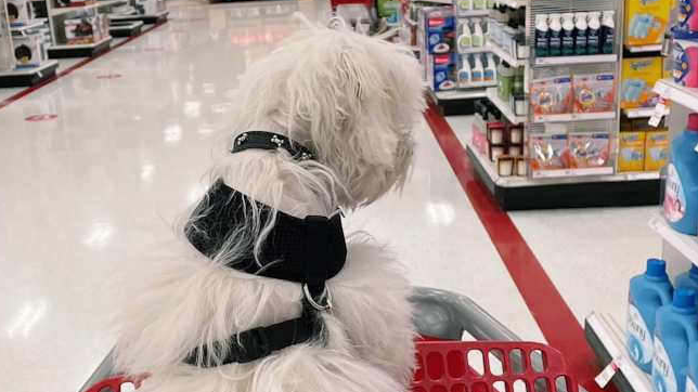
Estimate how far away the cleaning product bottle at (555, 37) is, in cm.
451.6
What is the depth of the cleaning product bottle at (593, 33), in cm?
450.0
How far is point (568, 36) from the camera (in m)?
4.512
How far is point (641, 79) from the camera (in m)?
4.625
